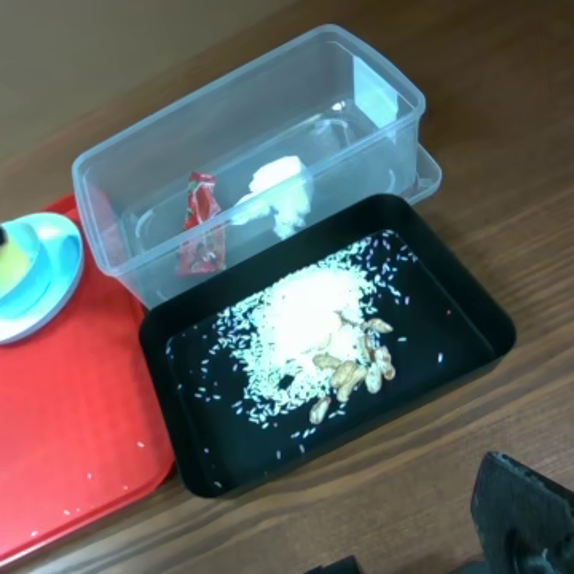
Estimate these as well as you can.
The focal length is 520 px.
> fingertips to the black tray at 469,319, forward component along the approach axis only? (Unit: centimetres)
29.4 centimetres
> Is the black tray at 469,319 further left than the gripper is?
No
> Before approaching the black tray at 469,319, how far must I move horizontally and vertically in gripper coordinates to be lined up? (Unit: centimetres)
Right 19.4 centimetres; down 12.6 centimetres
